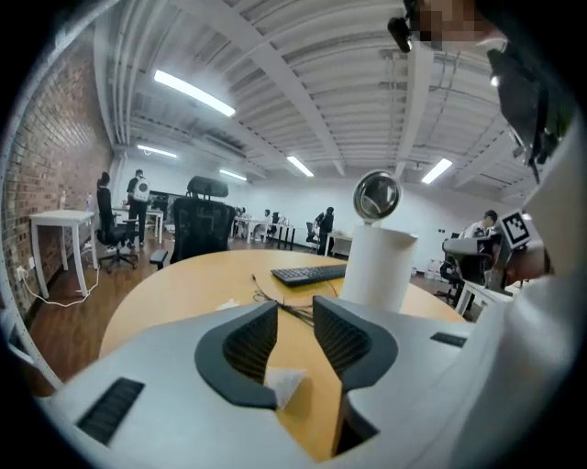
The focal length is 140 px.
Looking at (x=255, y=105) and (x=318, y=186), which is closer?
(x=255, y=105)

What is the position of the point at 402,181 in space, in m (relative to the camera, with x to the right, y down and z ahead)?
(3.005, -1.424, 3.166)

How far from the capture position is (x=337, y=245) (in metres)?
4.146

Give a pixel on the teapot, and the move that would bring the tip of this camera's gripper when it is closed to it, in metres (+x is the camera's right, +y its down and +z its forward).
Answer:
(374, 266), offset (0.130, 0.004, 0.105)

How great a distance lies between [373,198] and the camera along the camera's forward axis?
0.293 m

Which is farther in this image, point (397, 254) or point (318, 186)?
point (318, 186)

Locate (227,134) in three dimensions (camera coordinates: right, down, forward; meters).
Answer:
(-1.607, -2.370, 2.721)

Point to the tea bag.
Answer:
(283,385)

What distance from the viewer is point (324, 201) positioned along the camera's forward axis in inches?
168.37

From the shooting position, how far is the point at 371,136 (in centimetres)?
225.3

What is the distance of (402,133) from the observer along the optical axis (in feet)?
5.950

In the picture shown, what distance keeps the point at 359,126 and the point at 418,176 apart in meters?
2.463

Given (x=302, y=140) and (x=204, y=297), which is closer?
(x=204, y=297)

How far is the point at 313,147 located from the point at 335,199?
1694 millimetres

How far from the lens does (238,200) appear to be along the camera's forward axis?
530.5cm

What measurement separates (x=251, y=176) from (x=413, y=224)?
558.3 centimetres

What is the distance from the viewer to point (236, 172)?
4.483 metres

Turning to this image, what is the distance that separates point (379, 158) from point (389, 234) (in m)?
3.739

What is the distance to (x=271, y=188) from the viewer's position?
502.0 centimetres
